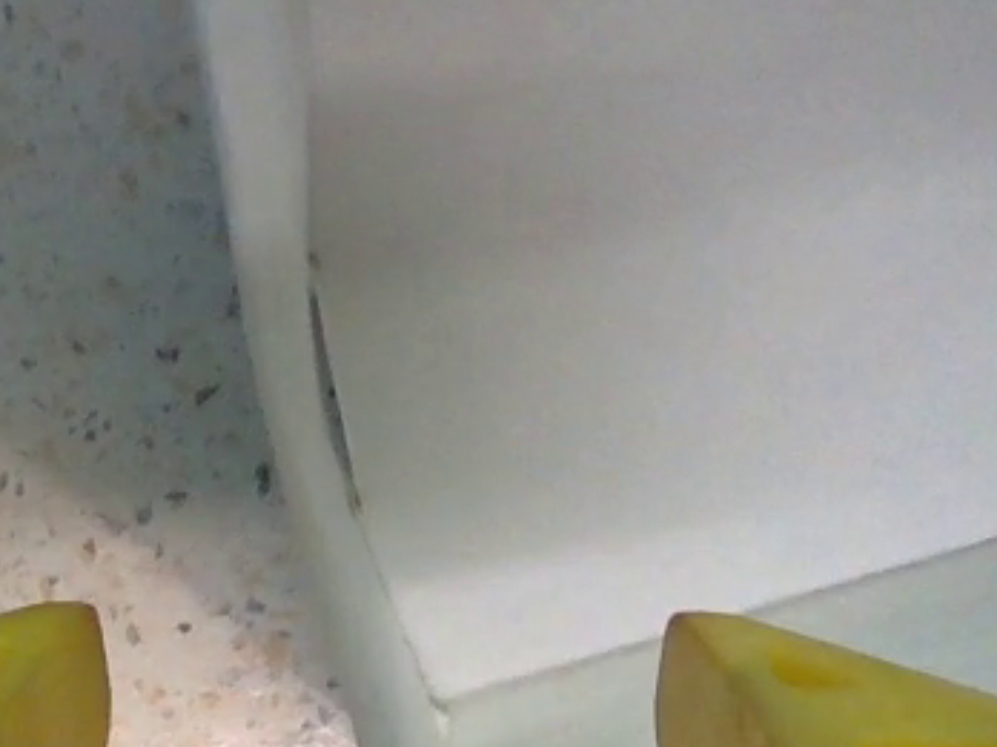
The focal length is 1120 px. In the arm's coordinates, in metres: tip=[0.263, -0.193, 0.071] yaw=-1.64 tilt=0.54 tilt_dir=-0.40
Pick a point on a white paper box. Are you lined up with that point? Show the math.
White paper box: pixel (752, 93)
Where the gripper would land: (295, 520)
Offset right in the picture ≈ 0.066 m
Offset up in the picture ≈ 0.062 m
Picture right, in the arm's axes = (cos(yaw), sin(yaw)) = (cos(-1.64), sin(-1.64)) = (-0.069, -0.998)
Picture up, in the arm's axes = (-sin(yaw), cos(yaw)) = (0.998, -0.069)
Move = offset right * picture right + offset up * picture up = 0.066 * (-0.069, -0.998) + 0.062 * (0.998, -0.069) = (0.057, -0.070) m
Goal = tip + move = (0.263, -0.193) + (0.057, -0.070) = (0.320, -0.263) m
Distance to move = sqrt(0.057^2 + (-0.070)^2) = 0.090 m
Lined up (within 0.02 m)? 0.090 >= 0.02, so no
